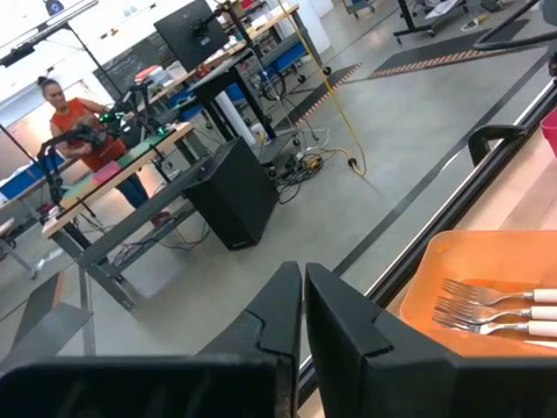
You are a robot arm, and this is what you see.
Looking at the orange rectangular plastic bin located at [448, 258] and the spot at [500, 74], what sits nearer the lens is the orange rectangular plastic bin located at [448, 258].
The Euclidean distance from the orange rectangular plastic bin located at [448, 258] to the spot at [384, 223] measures 5.5 feet.
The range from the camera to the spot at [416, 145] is 8.3 feet.
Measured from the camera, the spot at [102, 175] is 8.9 feet away.
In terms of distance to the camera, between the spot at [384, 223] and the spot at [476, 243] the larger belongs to the spot at [384, 223].
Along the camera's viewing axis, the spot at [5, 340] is 11.7 feet out.
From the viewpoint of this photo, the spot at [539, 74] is 7.9 feet away.
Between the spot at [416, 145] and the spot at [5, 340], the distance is 13.5 feet.
